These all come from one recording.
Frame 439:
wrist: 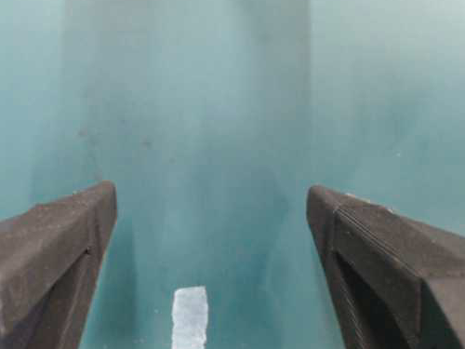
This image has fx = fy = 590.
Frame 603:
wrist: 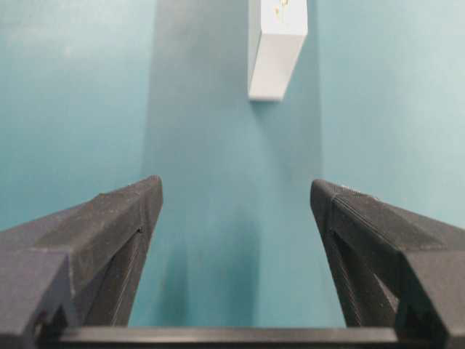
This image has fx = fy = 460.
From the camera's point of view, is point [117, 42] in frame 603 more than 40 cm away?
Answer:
no
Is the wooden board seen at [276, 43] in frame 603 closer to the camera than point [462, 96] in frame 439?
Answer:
yes
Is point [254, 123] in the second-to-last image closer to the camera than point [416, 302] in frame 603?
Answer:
no
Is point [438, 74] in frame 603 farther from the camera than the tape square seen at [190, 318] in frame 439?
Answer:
yes
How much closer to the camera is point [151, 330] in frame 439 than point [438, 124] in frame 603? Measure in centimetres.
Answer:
3.5
